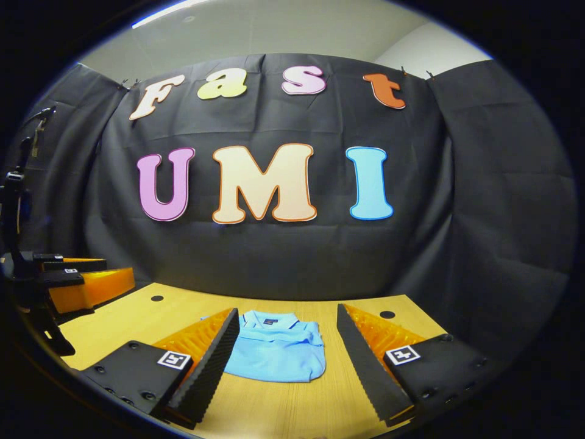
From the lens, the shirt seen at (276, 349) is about 371 mm away.
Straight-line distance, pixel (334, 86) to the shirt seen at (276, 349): 1103 mm.
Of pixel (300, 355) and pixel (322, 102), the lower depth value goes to pixel (300, 355).
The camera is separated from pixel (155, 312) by 455 mm.
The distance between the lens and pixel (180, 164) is 589 mm.
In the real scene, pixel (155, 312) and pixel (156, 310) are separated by 13 mm, point to point.
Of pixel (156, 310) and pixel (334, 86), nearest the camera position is pixel (156, 310).
